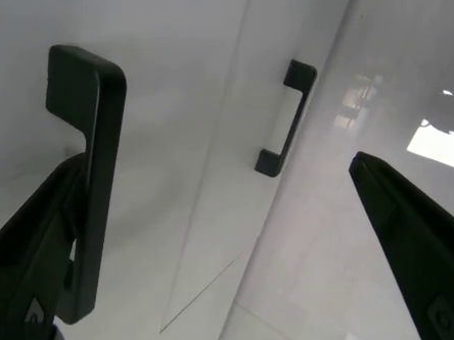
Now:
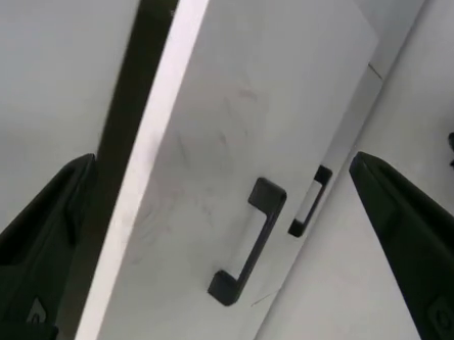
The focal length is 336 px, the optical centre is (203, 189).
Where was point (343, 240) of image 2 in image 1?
[318, 158]
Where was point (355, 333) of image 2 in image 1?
[344, 264]
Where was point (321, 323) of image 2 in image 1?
[304, 259]
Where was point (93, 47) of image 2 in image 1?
out of view
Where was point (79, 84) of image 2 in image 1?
out of view
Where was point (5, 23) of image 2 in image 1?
out of view
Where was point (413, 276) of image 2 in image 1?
on the gripper
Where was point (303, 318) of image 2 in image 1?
[282, 258]
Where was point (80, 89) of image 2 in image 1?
out of view
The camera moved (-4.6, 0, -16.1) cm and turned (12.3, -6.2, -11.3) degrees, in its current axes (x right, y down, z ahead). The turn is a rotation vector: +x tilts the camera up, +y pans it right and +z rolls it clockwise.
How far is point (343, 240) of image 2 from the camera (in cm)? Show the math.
In image 1: (318, 158)
Lens distortion: small
Without the rotation = (318, 158) rotated by (-12.3, 6.2, 11.3) degrees = (359, 259)
Shift in y = 259 - 240 = 19 px
Pixels from centre = 259 - 189 = 70 px
Depth = (focal length · move down - pixels from centre · move ahead) / shift = (336 · 0 - 70 · (-16.1)) / 19 = (0 - (-1127)) / 19 = 1127 / 19 = 59.3 cm
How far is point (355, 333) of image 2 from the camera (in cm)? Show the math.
In image 1: (344, 264)
Lens distortion: small
Without the rotation = (344, 264) rotated by (-12.3, 6.2, 11.3) degrees = (376, 386)
Shift in y = 386 - 333 = 53 px
Pixels from centre = 386 - 189 = 197 px
Depth = (focal length · move down - pixels from centre · move ahead) / shift = (336 · 0 - 197 · (-16.1)) / 53 = (0 - (-3171.7)) / 53 = 3171.7 / 53 = 59.8 cm
